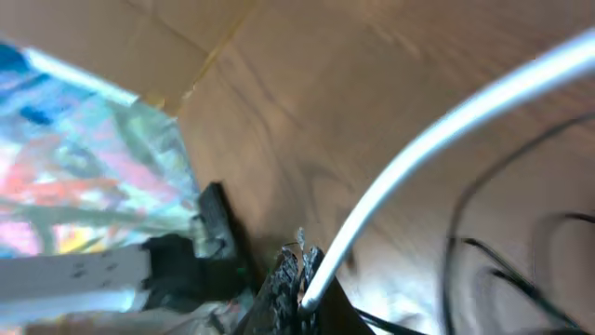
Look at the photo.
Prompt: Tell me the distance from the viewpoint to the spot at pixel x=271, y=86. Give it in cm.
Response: 58.9 centimetres

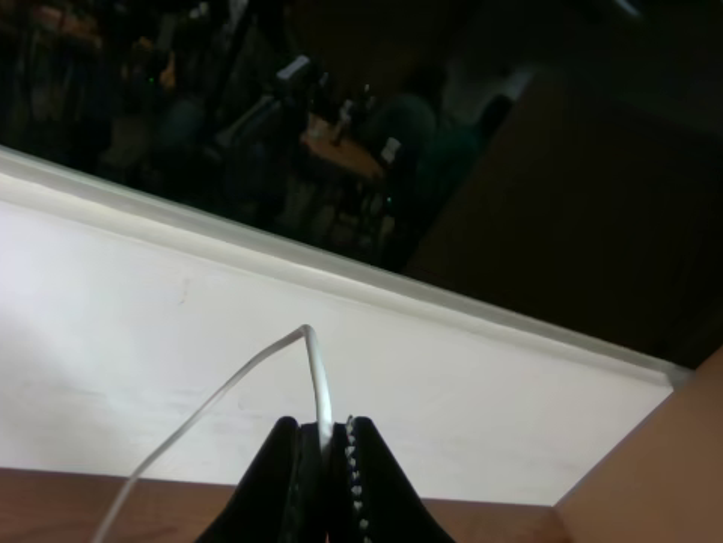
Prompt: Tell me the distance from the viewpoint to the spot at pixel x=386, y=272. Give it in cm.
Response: 62.0 centimetres

